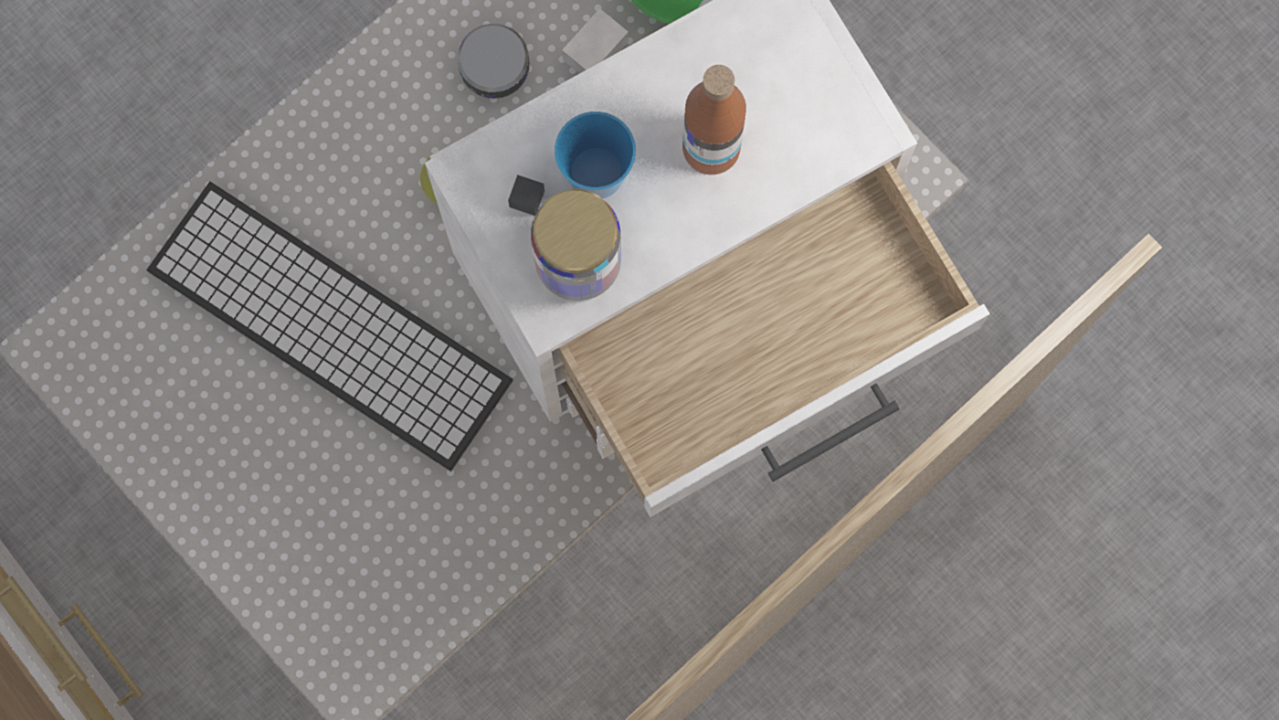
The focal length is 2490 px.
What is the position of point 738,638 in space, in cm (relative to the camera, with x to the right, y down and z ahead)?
(10.2, 28.6, 256.0)

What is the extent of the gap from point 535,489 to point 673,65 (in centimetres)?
58.0

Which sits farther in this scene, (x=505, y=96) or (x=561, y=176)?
(x=505, y=96)

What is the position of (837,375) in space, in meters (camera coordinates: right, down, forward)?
(0.207, 0.016, 2.614)

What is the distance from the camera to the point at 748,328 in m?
2.623

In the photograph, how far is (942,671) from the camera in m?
3.473

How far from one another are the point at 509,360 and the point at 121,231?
905 millimetres

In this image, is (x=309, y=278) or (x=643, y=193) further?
(x=309, y=278)

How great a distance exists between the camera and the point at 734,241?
8.346 feet

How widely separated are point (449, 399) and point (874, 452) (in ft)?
2.749

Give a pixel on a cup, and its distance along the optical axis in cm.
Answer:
(595, 153), 255.7 cm

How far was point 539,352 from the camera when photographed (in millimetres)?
2522

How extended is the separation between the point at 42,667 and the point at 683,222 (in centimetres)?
106.4

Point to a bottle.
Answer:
(713, 122)

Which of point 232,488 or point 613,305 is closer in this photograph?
point 613,305

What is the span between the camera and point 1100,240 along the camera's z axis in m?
3.589

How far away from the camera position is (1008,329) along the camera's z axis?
11.695 ft

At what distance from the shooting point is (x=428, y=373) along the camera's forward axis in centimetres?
291.4

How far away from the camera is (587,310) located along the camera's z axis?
253.0cm
